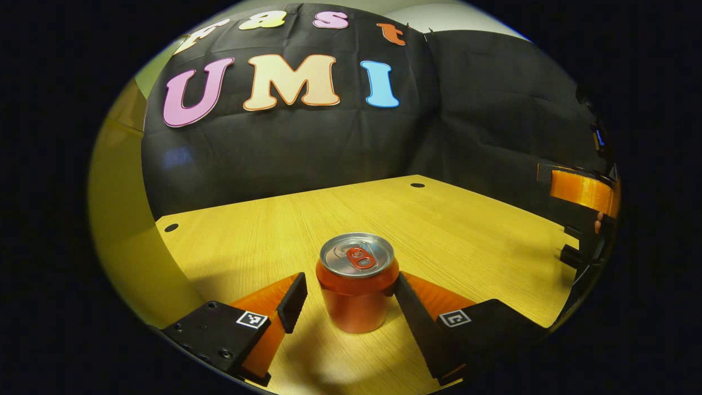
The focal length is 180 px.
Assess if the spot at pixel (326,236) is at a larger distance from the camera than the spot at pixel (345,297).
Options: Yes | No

Yes

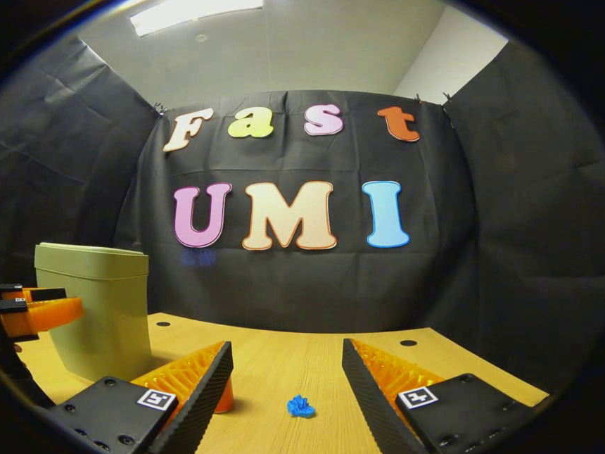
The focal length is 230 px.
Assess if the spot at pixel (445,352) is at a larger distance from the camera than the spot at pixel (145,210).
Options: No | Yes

No

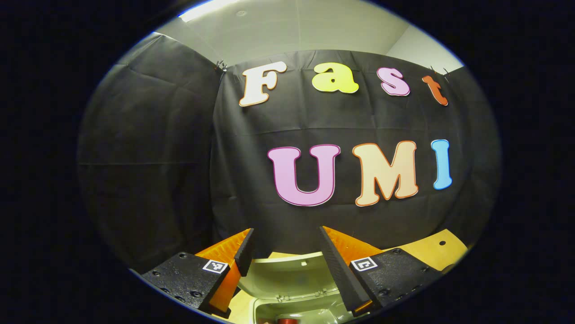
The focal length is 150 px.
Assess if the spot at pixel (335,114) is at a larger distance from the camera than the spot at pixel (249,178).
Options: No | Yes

No

